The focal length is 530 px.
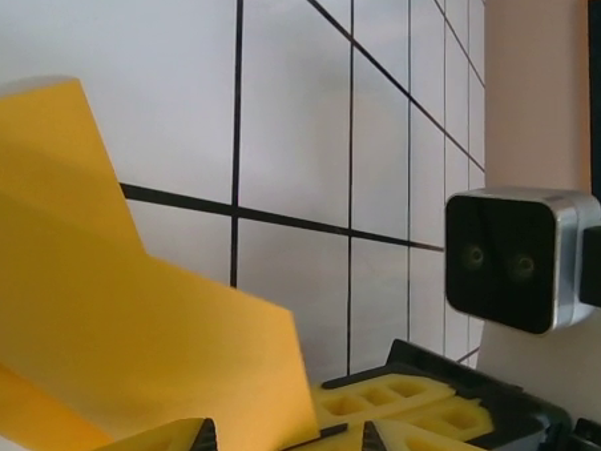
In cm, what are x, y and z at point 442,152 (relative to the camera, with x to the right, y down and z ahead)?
(11.7, -6.0, 44.2)

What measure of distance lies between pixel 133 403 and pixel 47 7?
0.090 metres

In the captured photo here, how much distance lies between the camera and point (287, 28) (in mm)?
218

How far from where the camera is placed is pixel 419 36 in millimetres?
391

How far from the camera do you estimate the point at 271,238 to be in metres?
0.203

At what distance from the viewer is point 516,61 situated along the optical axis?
68.9cm

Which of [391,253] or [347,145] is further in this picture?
[391,253]

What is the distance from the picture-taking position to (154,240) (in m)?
0.147

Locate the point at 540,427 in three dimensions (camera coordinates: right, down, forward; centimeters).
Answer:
(6.2, 5.2, 13.5)

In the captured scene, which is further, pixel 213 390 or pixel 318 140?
pixel 318 140

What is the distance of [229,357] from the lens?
0.345ft

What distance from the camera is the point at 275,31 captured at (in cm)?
20.9

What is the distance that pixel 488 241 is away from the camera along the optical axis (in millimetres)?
168

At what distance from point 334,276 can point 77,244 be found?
0.168 m

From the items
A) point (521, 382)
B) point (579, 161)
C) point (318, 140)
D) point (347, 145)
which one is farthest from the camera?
point (579, 161)

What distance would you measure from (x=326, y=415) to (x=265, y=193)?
0.299 feet

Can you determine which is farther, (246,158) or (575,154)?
(575,154)

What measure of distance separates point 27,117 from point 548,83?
26.98 inches

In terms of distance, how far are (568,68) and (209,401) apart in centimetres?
69.7

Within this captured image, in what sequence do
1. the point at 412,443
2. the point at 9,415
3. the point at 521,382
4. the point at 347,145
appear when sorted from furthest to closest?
the point at 347,145 → the point at 521,382 → the point at 9,415 → the point at 412,443

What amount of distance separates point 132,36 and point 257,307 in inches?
3.35

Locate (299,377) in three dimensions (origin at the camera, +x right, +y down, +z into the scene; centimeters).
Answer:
(0.0, 3.4, 11.7)

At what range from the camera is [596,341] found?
0.162 metres
